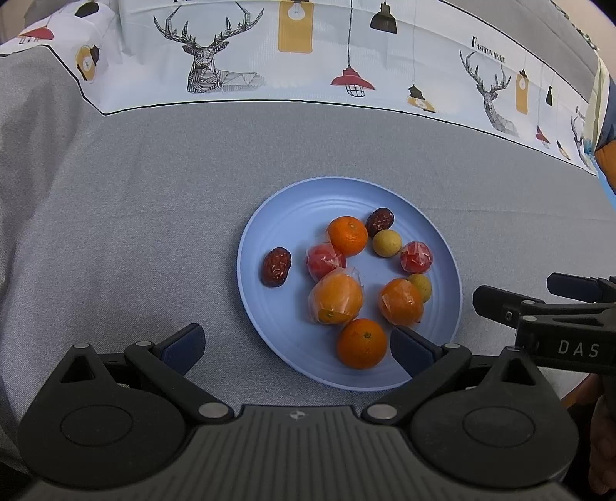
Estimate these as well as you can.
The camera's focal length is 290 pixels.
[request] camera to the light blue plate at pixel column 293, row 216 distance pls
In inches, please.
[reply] 10.4 inches or so.
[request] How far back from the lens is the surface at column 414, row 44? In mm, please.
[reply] It's about 418 millimetres away.
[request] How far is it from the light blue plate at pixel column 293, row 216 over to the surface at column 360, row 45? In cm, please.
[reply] Just about 39.7 centimetres.
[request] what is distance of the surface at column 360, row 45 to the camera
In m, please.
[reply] Around 0.411 metres.
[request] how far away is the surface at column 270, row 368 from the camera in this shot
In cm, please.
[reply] Somewhere near 20.1 centimetres.
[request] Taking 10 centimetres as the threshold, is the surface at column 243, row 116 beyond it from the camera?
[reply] Yes.
